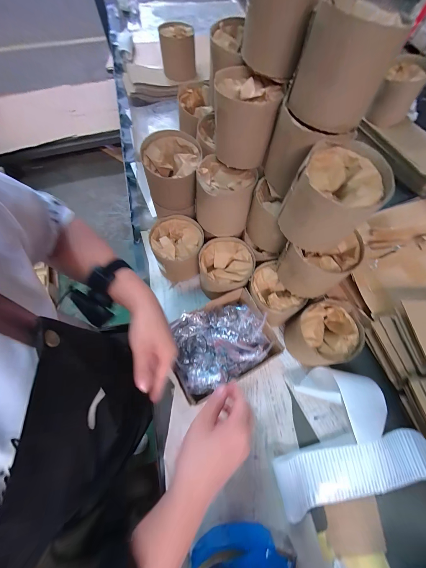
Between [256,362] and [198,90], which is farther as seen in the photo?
[198,90]

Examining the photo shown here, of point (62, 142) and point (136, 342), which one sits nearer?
point (136, 342)

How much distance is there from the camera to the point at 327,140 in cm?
31.9

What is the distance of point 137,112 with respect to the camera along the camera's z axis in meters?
0.83

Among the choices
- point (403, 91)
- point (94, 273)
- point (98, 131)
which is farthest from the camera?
point (98, 131)

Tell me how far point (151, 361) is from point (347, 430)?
40.8 centimetres

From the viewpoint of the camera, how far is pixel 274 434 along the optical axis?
0.45 m

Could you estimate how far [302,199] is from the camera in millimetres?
320

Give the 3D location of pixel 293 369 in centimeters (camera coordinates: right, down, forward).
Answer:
(17.9, 19.0, 49.9)

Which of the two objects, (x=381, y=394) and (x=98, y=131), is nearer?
(x=381, y=394)

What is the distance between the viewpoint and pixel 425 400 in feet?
1.30

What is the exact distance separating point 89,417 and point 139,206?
22.28 inches

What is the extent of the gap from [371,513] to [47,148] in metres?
2.48

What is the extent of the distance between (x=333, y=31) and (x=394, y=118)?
56.9 centimetres

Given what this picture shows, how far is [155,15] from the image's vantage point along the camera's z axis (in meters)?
1.17

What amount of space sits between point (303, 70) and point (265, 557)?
715 millimetres

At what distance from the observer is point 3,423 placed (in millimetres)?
150

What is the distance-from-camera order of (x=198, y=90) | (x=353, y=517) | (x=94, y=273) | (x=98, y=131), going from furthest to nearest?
1. (x=98, y=131)
2. (x=198, y=90)
3. (x=353, y=517)
4. (x=94, y=273)

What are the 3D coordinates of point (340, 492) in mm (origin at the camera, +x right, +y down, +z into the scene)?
(231, 378, 404)

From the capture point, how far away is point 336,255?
0.40 m

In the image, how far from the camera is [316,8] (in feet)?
0.93

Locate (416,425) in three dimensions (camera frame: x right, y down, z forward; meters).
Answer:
(0.382, 0.265, 0.414)

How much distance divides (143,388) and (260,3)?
1.911 ft
